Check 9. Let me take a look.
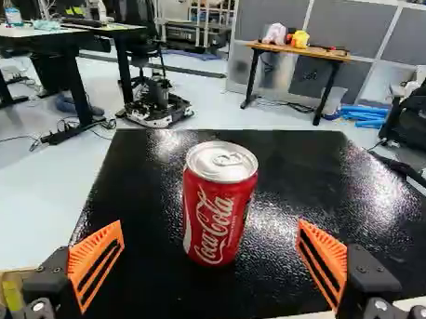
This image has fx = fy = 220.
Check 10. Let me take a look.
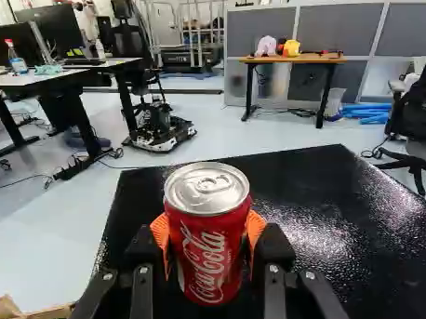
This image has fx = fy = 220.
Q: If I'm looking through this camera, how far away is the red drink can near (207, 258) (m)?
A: 0.145 m.
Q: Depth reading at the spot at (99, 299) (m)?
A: 0.102 m.
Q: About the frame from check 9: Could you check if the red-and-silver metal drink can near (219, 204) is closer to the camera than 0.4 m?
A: Yes.
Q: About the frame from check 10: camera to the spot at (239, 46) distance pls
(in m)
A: 2.927 m.
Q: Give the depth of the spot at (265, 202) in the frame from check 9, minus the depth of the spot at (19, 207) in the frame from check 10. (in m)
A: -1.250 m.
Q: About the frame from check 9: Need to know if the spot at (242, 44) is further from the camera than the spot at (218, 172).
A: Yes.
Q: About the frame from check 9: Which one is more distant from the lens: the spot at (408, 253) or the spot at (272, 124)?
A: The spot at (272, 124).
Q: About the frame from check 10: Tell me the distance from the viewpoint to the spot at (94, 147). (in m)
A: 1.997 m.
